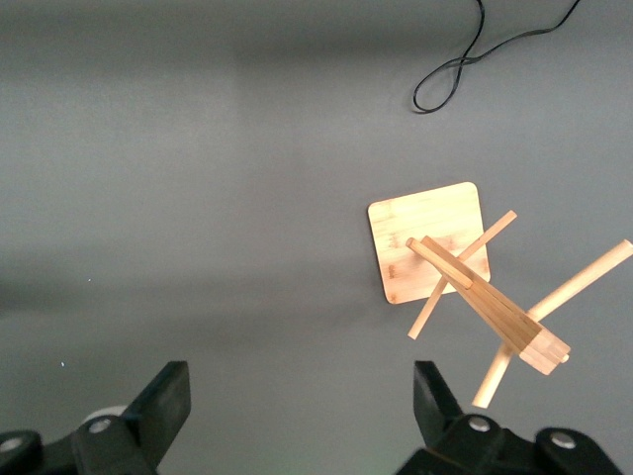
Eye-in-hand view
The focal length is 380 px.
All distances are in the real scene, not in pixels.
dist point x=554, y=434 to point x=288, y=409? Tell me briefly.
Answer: Point x=554, y=434 and point x=288, y=409 sit about 60.1cm from each other.
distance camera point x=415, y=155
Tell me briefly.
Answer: The photo places point x=415, y=155 at a depth of 55.2cm.
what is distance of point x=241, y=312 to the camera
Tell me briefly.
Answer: The distance between the lens and point x=241, y=312 is 60.9cm.
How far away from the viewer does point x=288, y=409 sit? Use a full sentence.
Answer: From where the picture was taken, point x=288, y=409 is about 64.1cm away.
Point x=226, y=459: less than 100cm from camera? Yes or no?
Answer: yes
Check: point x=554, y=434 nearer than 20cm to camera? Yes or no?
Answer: yes
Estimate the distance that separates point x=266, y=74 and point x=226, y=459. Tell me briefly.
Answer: Point x=266, y=74 and point x=226, y=459 are 63.7cm apart.
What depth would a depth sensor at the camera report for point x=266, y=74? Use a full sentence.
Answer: The distance between the camera and point x=266, y=74 comes out to 53.8cm.
